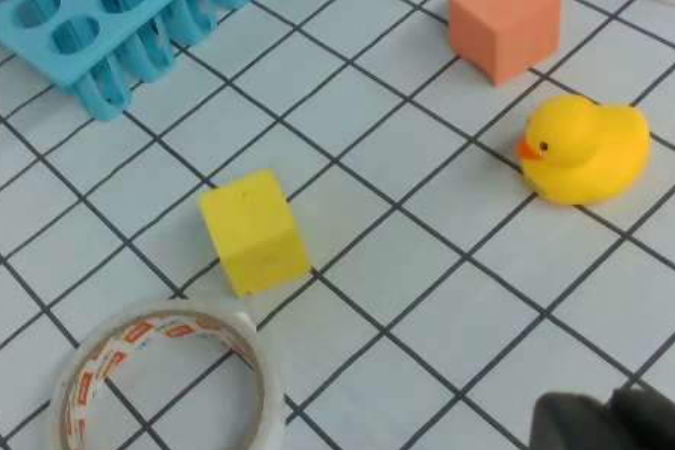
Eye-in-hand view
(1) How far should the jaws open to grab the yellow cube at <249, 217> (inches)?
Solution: about 1.3 in
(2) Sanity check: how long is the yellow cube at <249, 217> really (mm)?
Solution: about 46 mm
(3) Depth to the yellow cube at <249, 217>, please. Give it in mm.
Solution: about 375 mm
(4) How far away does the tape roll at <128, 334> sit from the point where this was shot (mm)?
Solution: about 382 mm
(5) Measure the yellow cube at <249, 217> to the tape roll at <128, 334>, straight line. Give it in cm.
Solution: about 7.0 cm
